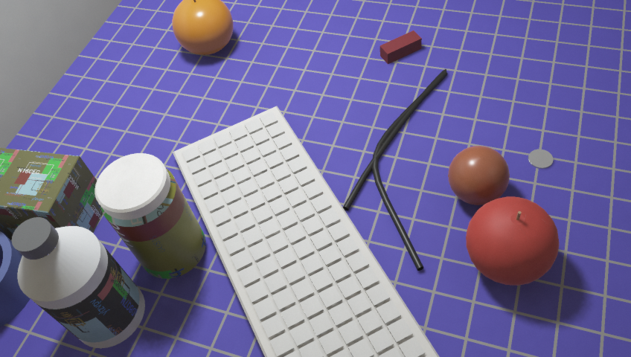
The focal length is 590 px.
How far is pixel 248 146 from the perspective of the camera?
2.118ft

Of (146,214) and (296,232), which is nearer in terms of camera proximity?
(146,214)

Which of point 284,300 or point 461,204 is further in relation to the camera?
point 461,204

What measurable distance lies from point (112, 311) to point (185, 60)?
37.2 centimetres

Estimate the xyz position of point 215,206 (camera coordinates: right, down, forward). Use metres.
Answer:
(-0.103, 0.029, 0.604)

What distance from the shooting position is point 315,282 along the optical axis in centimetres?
54.0

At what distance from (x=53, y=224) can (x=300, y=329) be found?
0.26m

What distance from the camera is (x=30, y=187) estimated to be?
0.57 meters

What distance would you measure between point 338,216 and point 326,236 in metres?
0.03

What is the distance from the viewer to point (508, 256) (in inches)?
19.09

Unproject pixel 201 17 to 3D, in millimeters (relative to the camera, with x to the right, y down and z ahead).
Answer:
(-138, -195, 714)

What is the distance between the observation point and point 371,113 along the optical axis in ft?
2.22

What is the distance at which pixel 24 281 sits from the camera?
46.5 centimetres

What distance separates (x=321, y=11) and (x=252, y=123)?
0.22 meters

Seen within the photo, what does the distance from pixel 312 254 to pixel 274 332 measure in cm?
8.2

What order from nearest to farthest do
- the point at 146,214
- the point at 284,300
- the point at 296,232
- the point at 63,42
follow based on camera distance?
the point at 146,214 < the point at 284,300 < the point at 296,232 < the point at 63,42

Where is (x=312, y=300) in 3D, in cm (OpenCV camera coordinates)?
(-0.3, 11.0, 52.9)

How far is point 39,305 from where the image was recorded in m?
0.48

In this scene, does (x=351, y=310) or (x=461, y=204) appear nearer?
(x=351, y=310)

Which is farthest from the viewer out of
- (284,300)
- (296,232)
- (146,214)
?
(296,232)

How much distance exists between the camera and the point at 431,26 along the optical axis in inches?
29.53

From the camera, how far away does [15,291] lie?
56.4 centimetres

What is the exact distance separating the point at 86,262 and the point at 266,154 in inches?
9.07
